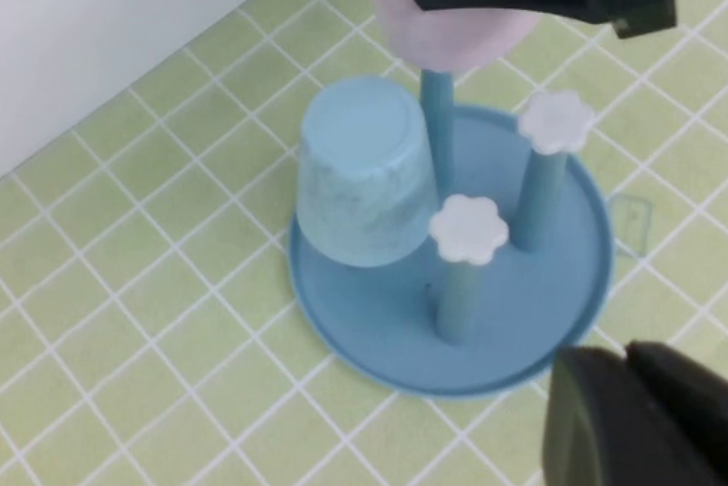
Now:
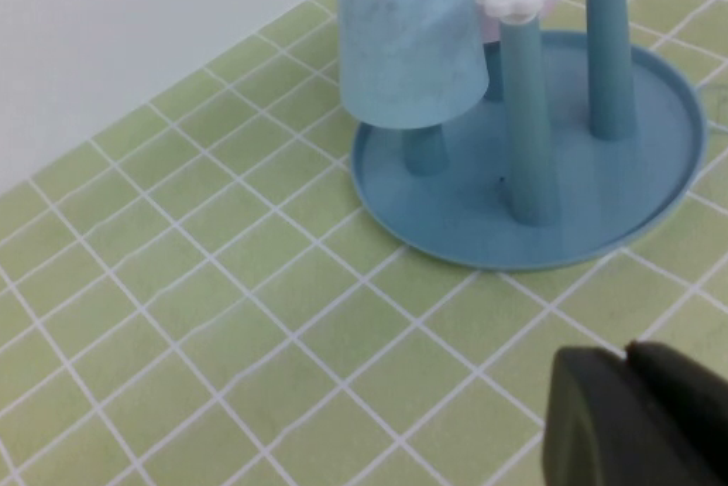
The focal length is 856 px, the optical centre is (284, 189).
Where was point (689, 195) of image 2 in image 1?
[593, 330]
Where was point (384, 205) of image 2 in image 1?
[317, 301]
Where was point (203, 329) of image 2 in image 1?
[149, 427]
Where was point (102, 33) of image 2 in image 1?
[27, 84]
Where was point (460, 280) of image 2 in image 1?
[385, 397]
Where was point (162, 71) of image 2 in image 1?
[90, 104]
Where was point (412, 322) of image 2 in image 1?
[341, 439]
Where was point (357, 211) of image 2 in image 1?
[292, 304]
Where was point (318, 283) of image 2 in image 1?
[256, 384]
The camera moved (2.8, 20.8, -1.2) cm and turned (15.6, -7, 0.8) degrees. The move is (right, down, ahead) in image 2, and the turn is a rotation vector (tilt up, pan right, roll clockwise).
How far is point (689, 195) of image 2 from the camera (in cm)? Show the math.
In image 1: (593, 330)
Lens distortion: small
Corrected for the turn = (593, 330) rotated by (-15.6, 7, -0.8) degrees = (757, 598)
Parallax in y = 598 - 195 = 403 px
Pixels from centre = 598 - 189 = 409 px
Depth = (focal length · move down - pixels from centre · move ahead) / parallax = (856 · 20.8 - 409 · (-1.2)) / 403 = (17804.8 - (-490.8)) / 403 = 18295.6 / 403 = 45.4 cm
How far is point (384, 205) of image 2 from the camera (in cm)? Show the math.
In image 1: (317, 301)
Lens distortion: small
Corrected for the turn = (317, 301) rotated by (-15.6, 7, -0.8) degrees = (434, 556)
Parallax in y = 556 - 205 = 351 px
Pixels from centre = 556 - 189 = 367 px
Depth = (focal length · move down - pixels from centre · move ahead) / parallax = (856 · 20.8 - 367 · (-1.2)) / 351 = (17804.8 - (-440.4)) / 351 = 18245.2 / 351 = 52.0 cm
